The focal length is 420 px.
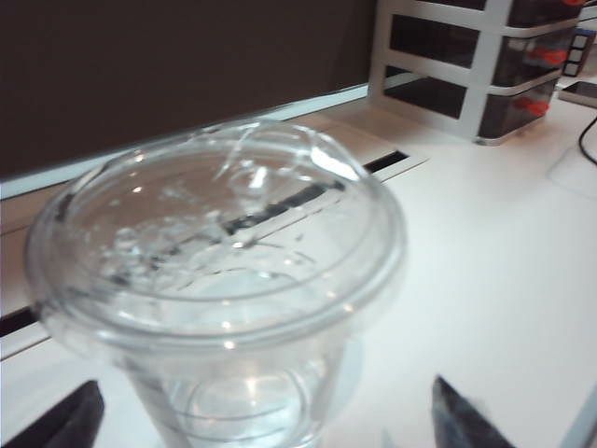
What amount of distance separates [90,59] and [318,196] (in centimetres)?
18.5

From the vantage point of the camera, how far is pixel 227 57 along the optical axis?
35.7 centimetres

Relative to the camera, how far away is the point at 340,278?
0.25 m

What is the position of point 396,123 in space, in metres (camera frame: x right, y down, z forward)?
(0.097, -0.109, 0.454)

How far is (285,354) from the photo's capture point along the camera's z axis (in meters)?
0.20

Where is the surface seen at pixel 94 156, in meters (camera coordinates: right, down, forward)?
(-0.167, -0.054, 0.337)

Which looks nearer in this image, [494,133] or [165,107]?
[165,107]

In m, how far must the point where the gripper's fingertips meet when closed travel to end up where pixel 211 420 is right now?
0.10

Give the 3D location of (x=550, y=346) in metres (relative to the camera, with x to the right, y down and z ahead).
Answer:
(0.123, 0.061, 0.215)

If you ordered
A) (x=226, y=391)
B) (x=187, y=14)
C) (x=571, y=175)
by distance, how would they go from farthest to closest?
(x=571, y=175)
(x=187, y=14)
(x=226, y=391)

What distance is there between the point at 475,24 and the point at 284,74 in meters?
0.17

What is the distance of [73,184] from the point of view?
32.2 cm

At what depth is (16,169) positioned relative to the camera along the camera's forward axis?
29.2cm

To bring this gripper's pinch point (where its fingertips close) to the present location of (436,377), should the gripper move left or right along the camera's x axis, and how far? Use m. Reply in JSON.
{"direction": "right", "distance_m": 0.069}

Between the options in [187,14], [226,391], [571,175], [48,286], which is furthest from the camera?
[571,175]

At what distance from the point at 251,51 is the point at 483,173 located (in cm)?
22.9

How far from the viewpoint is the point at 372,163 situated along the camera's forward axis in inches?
14.95

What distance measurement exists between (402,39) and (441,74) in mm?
57

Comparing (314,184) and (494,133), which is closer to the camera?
(314,184)

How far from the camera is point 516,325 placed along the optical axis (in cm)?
22.7

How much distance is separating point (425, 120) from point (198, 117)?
0.770ft

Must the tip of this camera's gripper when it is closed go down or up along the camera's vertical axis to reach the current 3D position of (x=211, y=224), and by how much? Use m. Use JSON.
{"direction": "up", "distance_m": 0.038}

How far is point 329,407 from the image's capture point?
183 mm

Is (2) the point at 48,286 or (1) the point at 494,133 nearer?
(2) the point at 48,286

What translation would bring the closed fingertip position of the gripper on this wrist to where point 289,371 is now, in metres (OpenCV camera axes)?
(0.001, 0.030, 0.103)

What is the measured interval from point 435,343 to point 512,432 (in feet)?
0.17

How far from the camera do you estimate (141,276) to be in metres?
0.25
